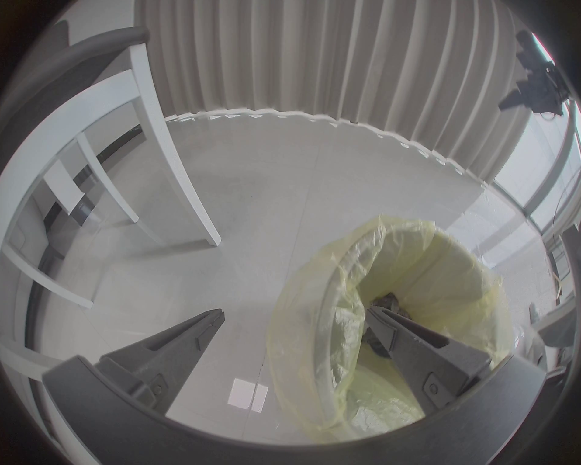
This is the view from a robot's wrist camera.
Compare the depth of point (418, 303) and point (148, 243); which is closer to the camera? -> point (418, 303)
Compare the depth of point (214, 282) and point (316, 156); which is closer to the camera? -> point (214, 282)
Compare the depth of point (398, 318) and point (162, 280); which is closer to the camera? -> point (398, 318)
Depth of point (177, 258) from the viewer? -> around 36.9 cm
